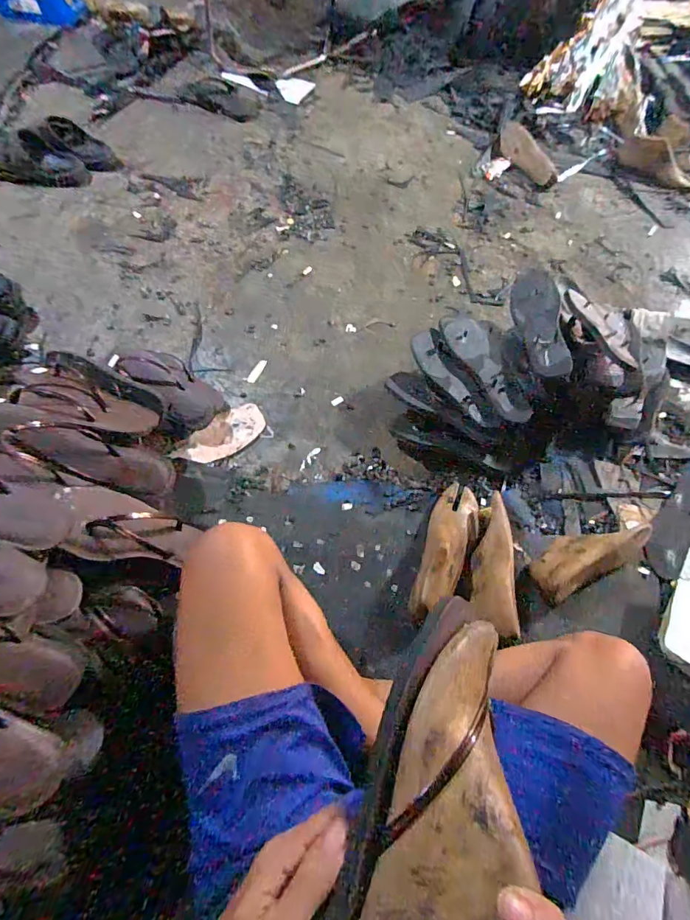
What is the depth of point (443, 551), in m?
0.70
